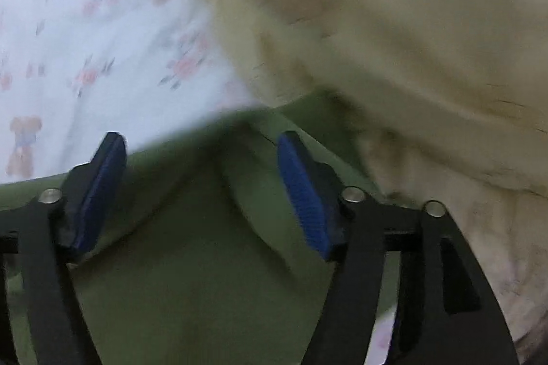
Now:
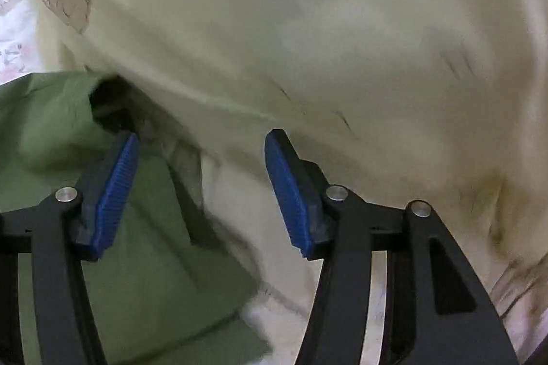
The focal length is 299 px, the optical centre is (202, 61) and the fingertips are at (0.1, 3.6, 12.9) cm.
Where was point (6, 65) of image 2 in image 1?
[181, 58]
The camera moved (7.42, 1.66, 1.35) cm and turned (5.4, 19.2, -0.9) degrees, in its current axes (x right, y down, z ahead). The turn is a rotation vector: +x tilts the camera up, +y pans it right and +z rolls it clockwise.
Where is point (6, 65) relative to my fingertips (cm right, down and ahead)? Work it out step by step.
In image 1: (181, 58)
Lens distortion: too large to triangulate
Estimated depth ≈ 23.0 cm
Right of the camera ≈ -17.9 cm
Down from the camera ≈ 0.5 cm
From the fingertips = (right, down, depth) − fingertips = (-17.9, 0.5, 23.0) − (0.1, 3.6, 12.9) = (-18.0, -3.1, 10.1) cm
If I closed now, would that point be between the fingertips? no
